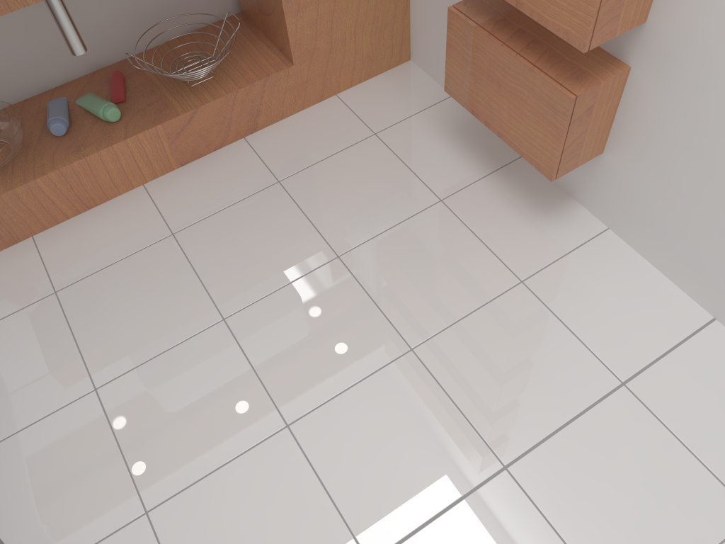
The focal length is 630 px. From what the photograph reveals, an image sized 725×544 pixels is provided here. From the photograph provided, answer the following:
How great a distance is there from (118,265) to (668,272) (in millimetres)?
1401

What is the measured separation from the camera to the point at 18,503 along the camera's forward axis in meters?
1.32

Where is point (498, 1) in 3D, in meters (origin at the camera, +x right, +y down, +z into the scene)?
(0.32, -0.64, 1.49)

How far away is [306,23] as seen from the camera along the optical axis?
1776mm

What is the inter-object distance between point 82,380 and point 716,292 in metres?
1.48

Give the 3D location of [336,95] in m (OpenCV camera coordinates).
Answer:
(-0.08, -0.57, 2.02)

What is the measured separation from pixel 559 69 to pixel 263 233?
0.85 m

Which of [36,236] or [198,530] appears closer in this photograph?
[198,530]

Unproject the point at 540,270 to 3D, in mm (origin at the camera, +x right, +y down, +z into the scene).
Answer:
(446, -3, 1572)

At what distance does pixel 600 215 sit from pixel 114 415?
4.24 feet

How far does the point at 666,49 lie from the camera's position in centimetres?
122

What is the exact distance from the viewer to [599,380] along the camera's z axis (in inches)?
54.8

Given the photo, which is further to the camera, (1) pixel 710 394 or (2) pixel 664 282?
(2) pixel 664 282

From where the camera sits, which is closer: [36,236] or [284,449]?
[284,449]

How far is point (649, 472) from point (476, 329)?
1.53 feet

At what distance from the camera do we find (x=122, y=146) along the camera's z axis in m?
1.72

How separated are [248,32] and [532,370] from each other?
4.38ft

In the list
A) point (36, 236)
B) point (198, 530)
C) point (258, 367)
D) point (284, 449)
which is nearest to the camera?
point (198, 530)

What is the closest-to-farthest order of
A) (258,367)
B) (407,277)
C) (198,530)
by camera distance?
(198,530)
(258,367)
(407,277)

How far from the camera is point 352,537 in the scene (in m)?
1.24

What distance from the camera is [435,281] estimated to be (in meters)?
1.58

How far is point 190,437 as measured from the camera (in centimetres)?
138

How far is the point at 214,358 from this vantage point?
149 centimetres
